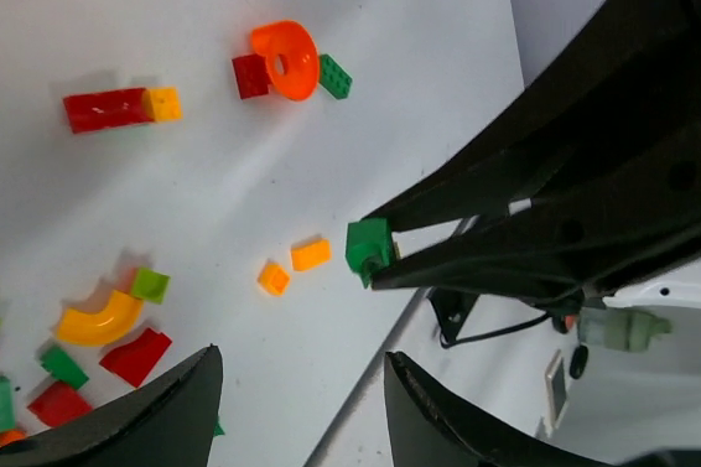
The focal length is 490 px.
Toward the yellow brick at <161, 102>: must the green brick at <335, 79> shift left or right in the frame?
left

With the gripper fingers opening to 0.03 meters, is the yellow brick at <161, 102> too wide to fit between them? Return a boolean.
false

